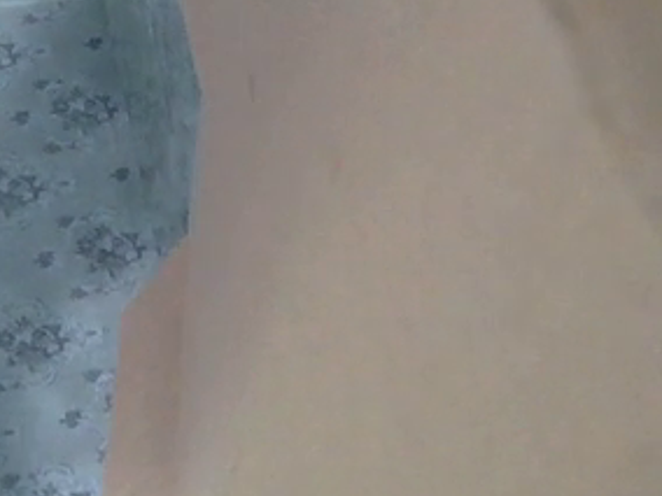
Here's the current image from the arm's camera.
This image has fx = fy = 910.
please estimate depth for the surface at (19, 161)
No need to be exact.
It's about 65 cm away.
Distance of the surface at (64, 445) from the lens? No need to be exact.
That's 58 cm.
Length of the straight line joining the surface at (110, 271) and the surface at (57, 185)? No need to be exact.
8 cm or so.
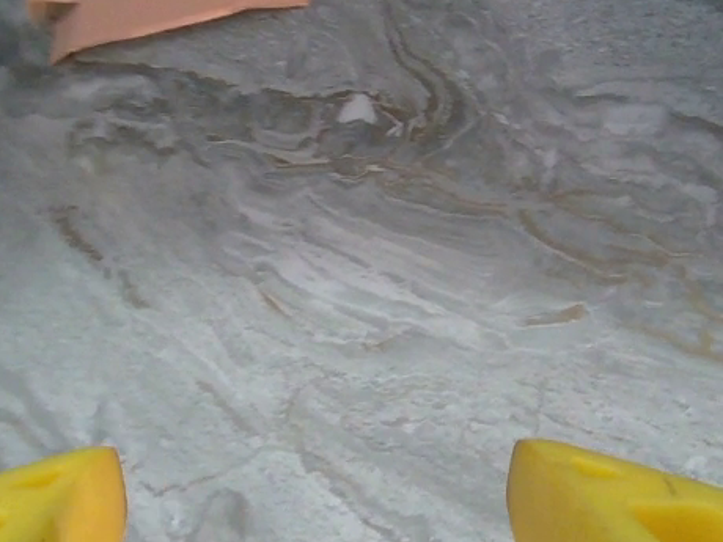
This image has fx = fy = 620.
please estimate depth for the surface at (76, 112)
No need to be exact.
It's about 42 cm away.
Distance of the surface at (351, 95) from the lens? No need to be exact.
That's 33 cm.
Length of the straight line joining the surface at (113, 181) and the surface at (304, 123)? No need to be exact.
14 cm or so.
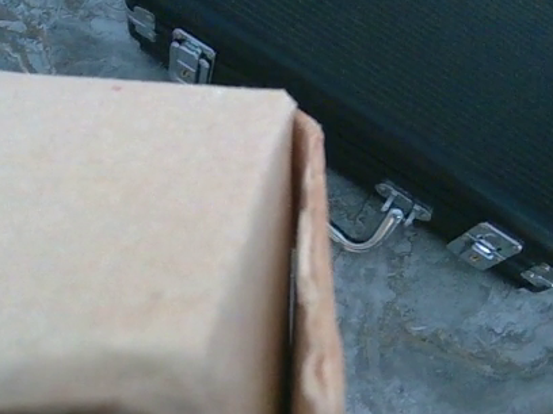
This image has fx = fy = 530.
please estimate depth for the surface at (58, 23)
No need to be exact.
It's about 34 cm away.
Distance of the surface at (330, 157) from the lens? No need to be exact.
That's 31 cm.
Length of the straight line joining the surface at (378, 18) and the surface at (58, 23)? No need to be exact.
20 cm or so.
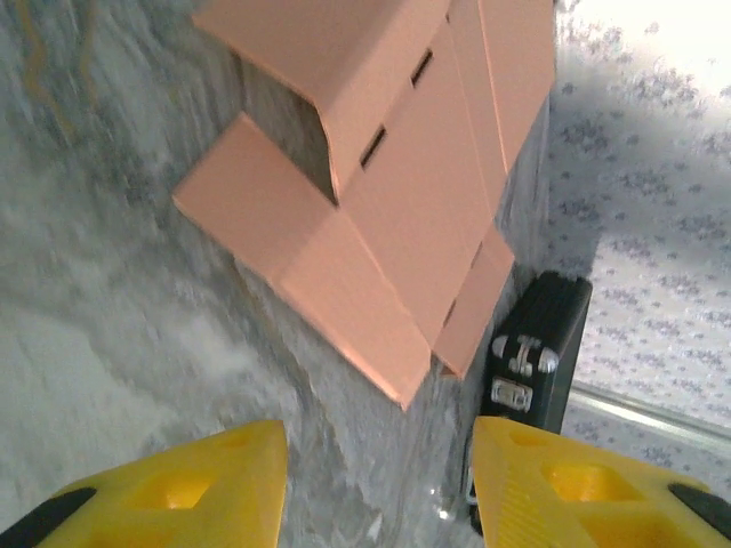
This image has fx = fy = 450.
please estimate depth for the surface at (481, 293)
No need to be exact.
It's about 31 cm away.
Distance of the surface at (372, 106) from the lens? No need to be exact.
That's 16 cm.
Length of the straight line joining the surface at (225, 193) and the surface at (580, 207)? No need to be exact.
53 cm or so.
